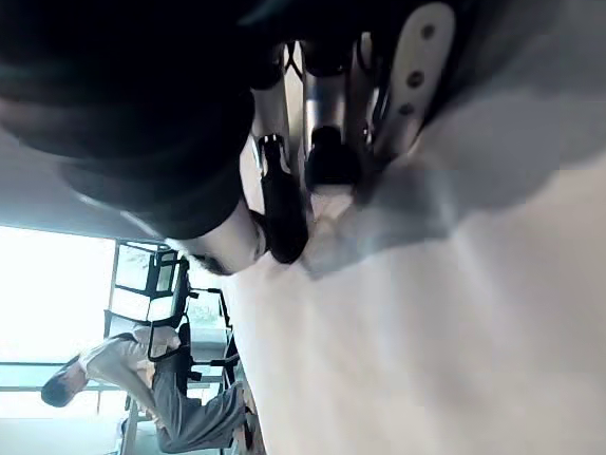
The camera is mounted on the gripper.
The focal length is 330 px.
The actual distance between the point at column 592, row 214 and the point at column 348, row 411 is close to 4 in.
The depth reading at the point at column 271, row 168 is 5 in.
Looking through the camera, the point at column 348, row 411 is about 5 in away.
